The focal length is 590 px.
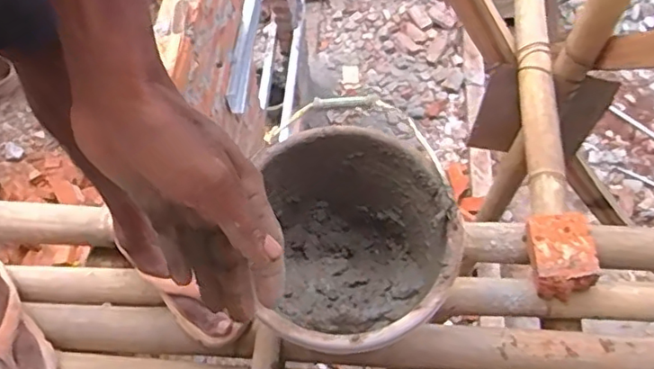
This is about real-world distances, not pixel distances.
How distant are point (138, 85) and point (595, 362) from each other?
2.317ft

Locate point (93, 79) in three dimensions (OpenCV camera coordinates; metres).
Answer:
(-0.116, -0.052, 0.292)

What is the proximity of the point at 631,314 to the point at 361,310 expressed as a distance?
1.274ft

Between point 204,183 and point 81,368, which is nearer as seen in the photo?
point 204,183

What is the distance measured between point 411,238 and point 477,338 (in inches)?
6.28

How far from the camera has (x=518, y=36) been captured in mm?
1135

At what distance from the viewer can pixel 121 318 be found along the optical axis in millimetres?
843

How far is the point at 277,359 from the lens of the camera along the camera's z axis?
2.567ft

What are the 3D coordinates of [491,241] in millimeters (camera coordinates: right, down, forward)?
(238, 83, 844)

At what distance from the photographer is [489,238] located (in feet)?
2.770

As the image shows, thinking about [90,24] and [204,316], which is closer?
[90,24]

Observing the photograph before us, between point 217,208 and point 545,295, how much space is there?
0.617 metres

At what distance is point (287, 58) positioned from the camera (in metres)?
2.564

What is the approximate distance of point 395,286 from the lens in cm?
73.7

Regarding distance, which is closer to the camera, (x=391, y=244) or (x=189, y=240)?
(x=189, y=240)

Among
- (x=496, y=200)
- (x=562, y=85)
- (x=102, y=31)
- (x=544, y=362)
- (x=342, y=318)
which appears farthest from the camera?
(x=496, y=200)

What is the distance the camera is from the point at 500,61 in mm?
1135

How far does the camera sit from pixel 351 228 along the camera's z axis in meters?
0.847

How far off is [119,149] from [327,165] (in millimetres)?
513

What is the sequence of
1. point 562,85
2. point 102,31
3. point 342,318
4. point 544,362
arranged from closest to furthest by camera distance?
point 102,31, point 342,318, point 544,362, point 562,85

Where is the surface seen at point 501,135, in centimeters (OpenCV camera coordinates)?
(38.5, -10.8, 128.8)

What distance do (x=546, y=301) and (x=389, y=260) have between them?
0.221 meters

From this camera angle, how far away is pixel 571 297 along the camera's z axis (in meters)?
0.791
